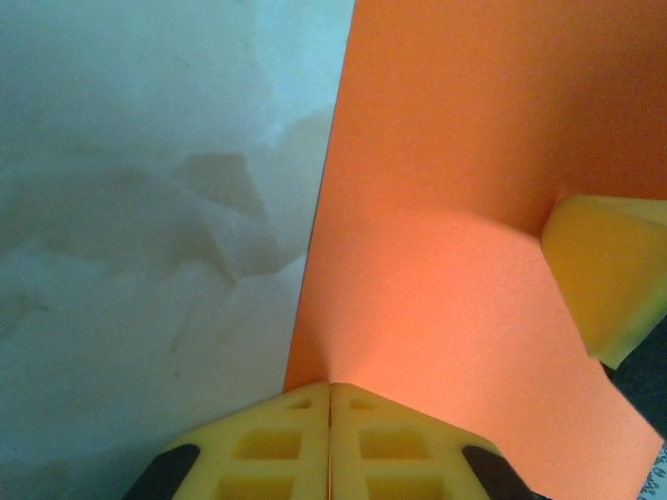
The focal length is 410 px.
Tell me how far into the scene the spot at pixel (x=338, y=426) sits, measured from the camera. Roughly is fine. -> 0.07 m
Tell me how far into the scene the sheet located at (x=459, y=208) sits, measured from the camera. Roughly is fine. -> 0.09 m
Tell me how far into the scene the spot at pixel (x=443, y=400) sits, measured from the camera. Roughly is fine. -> 0.11 m
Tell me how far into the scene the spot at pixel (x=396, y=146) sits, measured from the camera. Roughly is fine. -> 0.08 m
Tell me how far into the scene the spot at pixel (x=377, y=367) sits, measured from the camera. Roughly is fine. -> 0.10 m
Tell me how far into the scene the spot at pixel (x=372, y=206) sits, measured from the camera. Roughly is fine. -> 0.08 m
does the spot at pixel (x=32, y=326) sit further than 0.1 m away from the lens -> no
